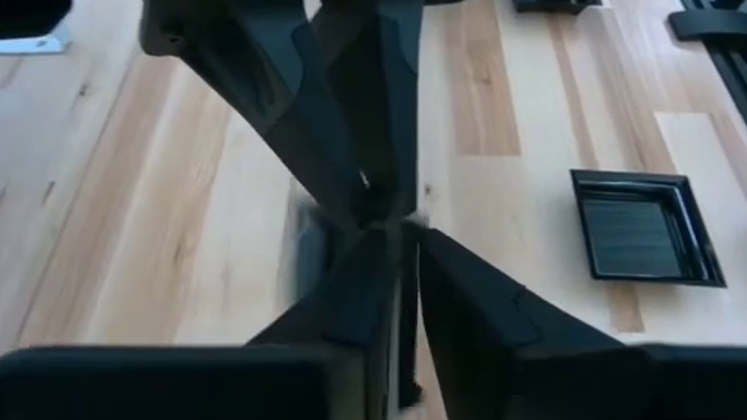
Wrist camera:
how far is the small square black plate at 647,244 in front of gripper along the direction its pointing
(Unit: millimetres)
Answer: 120 millimetres
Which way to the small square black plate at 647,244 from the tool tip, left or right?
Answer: Right
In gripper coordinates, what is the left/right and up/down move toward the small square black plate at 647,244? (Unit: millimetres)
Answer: 136 millimetres right, then 63 millimetres down
